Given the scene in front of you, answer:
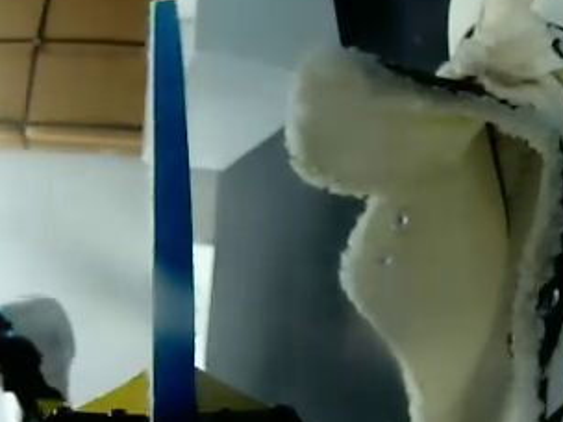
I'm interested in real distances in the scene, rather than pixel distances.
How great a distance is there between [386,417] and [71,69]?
1440 millimetres

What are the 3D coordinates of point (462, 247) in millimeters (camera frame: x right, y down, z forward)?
(77, 13, 152)

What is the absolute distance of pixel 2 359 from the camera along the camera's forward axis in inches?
7.98

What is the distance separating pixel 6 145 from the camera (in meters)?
1.171

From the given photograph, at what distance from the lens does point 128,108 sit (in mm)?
1294

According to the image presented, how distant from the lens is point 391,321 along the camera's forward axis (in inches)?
5.75

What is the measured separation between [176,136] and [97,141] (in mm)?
1321

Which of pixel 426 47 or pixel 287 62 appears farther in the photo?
pixel 287 62

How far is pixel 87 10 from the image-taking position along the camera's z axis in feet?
4.115

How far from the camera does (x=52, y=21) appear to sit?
1199 mm

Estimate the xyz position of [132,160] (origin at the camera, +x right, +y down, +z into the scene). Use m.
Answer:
(-0.552, -0.197, 1.394)

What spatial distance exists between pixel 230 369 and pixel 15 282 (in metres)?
1.095

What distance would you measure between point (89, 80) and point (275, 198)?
111.8 cm

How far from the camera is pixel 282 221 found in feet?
1.475

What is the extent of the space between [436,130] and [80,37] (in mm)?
1494

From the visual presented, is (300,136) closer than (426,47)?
Yes

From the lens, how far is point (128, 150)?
1.321m

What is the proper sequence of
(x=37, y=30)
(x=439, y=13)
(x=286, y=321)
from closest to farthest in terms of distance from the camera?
(x=439, y=13), (x=286, y=321), (x=37, y=30)

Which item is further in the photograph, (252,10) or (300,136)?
(252,10)

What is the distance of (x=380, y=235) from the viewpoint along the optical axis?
0.488 ft

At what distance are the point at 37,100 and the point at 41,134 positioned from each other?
0.430ft

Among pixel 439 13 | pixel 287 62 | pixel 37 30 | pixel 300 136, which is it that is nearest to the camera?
pixel 300 136

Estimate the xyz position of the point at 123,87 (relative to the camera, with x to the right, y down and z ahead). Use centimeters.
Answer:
(-54.9, -45.5, 129.0)
